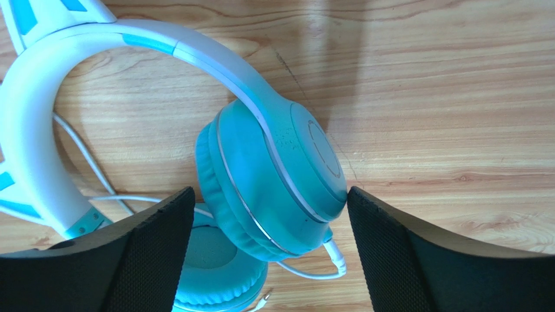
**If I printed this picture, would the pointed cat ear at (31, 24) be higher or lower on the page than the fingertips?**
higher

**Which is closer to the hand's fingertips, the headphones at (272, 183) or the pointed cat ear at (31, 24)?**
the headphones

